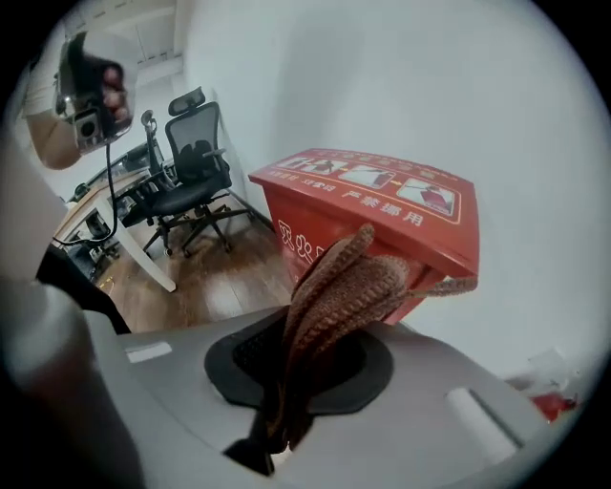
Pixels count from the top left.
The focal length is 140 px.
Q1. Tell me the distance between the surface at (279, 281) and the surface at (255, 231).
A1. 472mm.

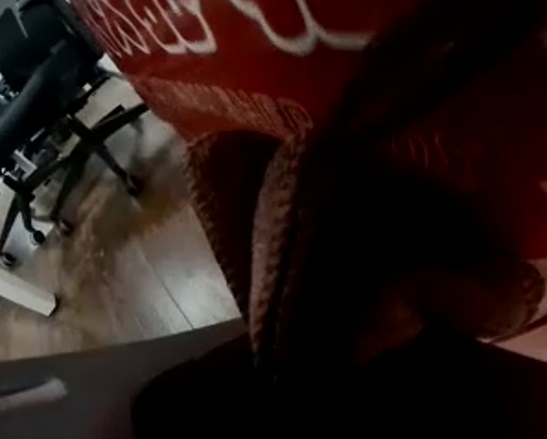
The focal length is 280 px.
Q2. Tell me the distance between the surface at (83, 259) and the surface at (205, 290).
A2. 521mm.

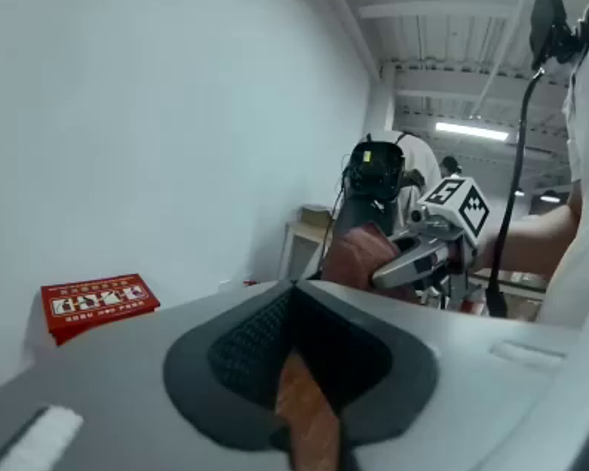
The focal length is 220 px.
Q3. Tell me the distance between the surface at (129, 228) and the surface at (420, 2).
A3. 2327mm.

